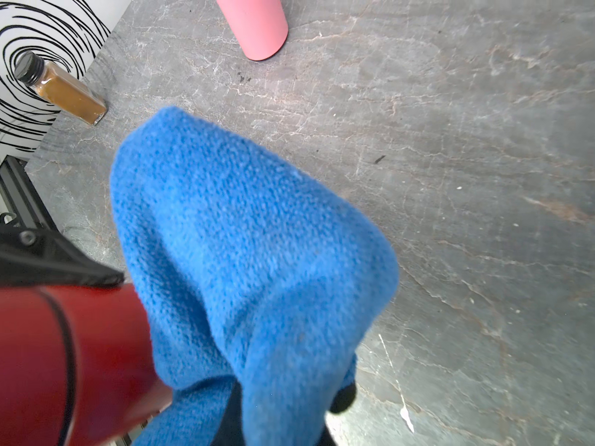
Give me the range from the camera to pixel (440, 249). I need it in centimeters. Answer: 22.9cm
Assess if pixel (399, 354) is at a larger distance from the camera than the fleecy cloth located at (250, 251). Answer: yes
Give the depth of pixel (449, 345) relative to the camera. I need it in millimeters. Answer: 214mm
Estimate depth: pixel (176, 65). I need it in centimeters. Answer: 37.2cm
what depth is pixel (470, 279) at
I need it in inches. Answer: 8.6in
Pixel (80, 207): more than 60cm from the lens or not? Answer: no
